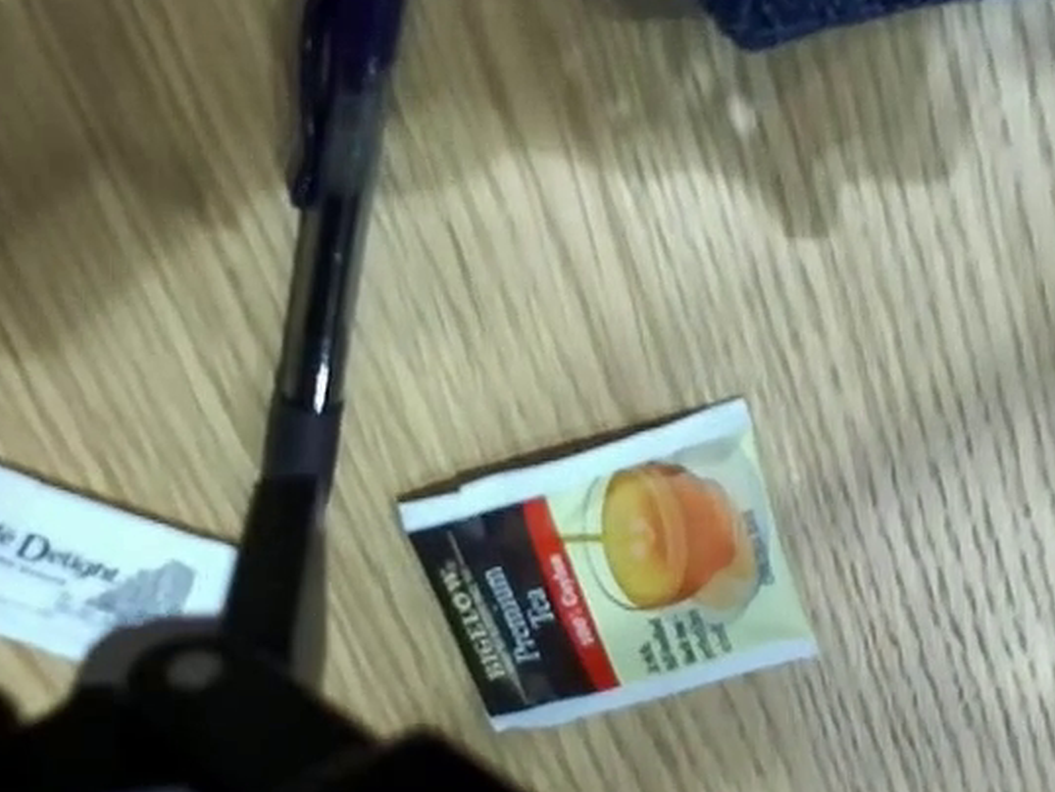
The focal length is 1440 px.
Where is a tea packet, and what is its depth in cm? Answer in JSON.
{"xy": [604, 561], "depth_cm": 26.1}
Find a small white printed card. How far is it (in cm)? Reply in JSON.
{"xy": [38, 561], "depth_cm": 26.5}
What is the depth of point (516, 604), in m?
0.266
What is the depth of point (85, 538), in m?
0.262
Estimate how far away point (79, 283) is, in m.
0.242
